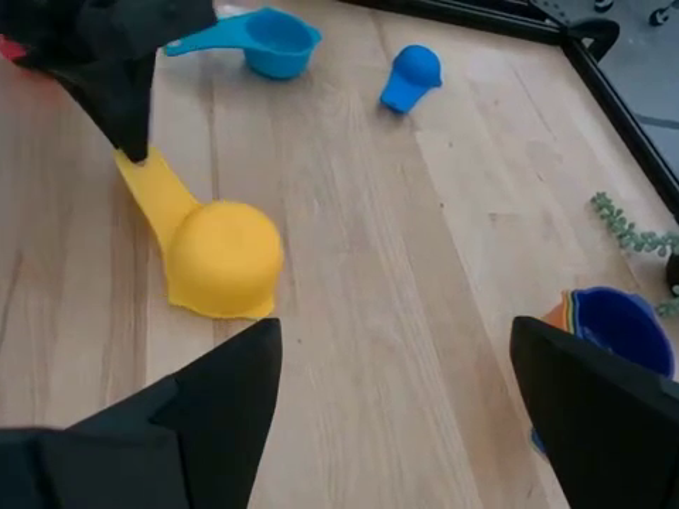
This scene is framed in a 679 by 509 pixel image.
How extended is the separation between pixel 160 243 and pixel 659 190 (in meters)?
0.52

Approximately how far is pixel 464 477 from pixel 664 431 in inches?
9.38

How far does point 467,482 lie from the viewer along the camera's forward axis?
26.7cm

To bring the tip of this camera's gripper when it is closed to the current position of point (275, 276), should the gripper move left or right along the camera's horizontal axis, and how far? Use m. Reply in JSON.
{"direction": "left", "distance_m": 0.052}

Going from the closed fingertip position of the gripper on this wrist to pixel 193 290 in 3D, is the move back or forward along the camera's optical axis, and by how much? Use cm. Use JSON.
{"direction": "forward", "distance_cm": 16.0}

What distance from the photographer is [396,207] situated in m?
0.37

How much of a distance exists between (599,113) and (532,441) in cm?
44.2

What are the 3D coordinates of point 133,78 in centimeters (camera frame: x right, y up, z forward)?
(-11.7, 10.1, 26.3)

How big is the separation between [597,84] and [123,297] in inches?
23.68

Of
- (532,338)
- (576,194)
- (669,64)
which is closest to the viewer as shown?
(532,338)

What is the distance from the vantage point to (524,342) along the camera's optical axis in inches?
3.85

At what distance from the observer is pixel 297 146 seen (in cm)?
37.9

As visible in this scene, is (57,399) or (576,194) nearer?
(57,399)

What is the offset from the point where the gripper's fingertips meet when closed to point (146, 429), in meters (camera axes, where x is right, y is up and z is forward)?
(-0.037, -0.003, -0.051)

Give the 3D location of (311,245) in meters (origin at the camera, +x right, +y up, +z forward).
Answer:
(-0.020, 0.007, 0.329)

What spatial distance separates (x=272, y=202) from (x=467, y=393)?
19.1cm

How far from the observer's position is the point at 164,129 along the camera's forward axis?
1.149ft

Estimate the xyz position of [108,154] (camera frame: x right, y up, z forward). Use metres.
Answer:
(-0.162, 0.070, 0.323)

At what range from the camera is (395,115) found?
43.8cm

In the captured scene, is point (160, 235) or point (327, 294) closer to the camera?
point (160, 235)

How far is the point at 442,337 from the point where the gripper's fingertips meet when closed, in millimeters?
220

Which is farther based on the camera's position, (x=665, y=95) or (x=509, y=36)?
(x=665, y=95)

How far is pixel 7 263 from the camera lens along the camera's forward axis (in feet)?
0.87

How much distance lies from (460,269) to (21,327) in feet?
0.94

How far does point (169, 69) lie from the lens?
38.5 cm

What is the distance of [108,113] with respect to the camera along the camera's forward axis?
0.27m

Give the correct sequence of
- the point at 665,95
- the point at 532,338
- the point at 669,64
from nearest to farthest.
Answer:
the point at 532,338
the point at 665,95
the point at 669,64
